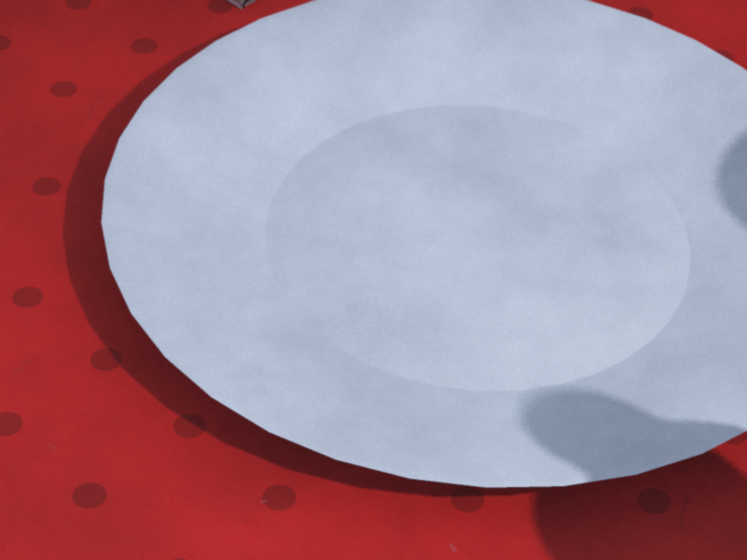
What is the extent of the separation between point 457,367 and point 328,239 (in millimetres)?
67

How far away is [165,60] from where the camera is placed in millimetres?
651

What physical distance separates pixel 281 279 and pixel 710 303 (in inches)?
5.22

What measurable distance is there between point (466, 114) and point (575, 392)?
0.442 ft

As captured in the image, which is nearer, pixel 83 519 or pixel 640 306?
pixel 83 519

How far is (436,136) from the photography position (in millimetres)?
618

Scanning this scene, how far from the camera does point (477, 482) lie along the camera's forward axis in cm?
48.6

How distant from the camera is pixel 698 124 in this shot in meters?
0.62

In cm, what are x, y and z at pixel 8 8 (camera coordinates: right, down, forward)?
(-13.4, -10.0, 67.0)

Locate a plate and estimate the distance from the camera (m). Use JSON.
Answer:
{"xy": [449, 236], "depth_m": 0.582}

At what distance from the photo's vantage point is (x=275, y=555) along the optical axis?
49.1 centimetres

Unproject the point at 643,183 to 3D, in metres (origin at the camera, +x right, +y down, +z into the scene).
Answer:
(0.090, -0.032, 0.605)

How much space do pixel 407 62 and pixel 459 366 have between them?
0.467ft

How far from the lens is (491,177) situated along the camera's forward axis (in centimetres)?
60.4

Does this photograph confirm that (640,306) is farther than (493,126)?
No

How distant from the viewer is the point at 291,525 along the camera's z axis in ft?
1.64

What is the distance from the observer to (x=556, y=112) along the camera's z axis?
2.064 feet

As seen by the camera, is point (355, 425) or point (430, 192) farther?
point (430, 192)
